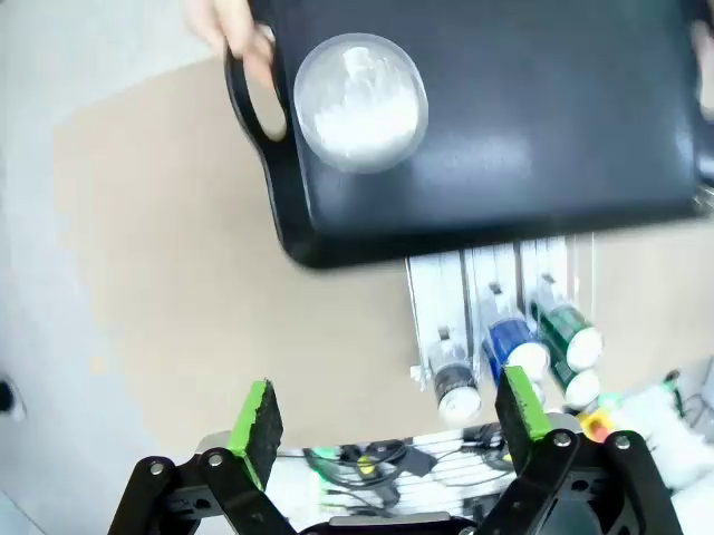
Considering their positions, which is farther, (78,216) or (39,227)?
(39,227)

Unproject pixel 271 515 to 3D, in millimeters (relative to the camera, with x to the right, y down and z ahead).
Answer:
(-19, 55, 79)

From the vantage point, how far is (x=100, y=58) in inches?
45.72

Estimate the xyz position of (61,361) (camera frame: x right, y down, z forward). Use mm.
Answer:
(-1492, 453, 1638)

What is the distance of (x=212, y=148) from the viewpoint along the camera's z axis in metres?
0.475

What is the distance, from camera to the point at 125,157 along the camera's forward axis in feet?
1.579

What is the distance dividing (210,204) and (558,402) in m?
0.607

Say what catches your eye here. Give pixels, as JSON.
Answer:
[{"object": "tray", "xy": [502, 124]}]

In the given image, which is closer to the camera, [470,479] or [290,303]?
[290,303]

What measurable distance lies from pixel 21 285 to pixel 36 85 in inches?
38.17

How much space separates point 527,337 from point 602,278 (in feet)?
0.686

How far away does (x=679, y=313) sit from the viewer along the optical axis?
0.523 meters

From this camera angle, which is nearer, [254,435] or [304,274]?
[254,435]

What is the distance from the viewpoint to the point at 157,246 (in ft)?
1.710

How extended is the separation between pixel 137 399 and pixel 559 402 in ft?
2.348

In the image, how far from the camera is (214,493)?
0.287 feet

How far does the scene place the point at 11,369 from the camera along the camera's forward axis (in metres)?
1.707

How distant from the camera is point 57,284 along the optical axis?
58.98 inches
